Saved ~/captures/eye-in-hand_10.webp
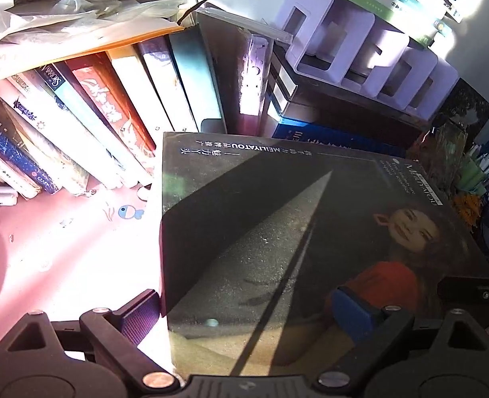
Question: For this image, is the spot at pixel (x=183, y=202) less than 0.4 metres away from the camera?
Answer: yes

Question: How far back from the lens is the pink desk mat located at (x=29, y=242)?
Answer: 0.246 metres

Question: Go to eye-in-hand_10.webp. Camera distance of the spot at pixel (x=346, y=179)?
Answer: 0.229 metres

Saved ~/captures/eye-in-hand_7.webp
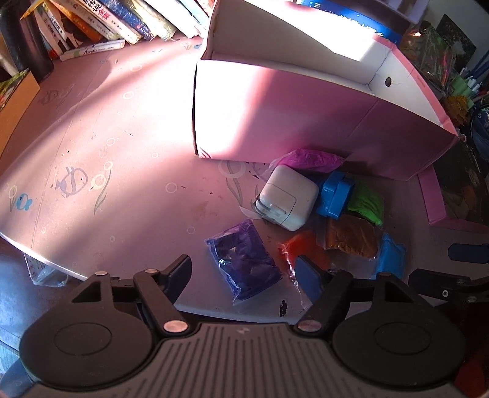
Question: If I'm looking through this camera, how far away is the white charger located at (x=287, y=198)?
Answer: 0.185 metres

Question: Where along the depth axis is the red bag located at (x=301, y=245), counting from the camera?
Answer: 0.186 metres

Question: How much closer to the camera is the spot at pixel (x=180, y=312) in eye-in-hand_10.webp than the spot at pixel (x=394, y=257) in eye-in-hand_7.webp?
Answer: 0.063 metres

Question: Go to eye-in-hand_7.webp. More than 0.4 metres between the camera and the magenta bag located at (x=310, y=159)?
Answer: no

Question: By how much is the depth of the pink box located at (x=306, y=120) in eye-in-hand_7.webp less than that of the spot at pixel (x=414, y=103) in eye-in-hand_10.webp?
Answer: 0.251 metres

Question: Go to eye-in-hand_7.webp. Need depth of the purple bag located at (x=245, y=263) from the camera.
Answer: 0.171 metres

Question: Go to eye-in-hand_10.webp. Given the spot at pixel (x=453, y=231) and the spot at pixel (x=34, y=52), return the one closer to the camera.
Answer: the spot at pixel (x=34, y=52)

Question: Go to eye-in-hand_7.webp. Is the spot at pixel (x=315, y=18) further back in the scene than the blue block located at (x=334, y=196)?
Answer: yes

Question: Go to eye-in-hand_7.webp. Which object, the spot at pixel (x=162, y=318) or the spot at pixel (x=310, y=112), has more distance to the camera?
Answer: the spot at pixel (x=310, y=112)

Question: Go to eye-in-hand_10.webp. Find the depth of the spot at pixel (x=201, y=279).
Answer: 0.144 metres

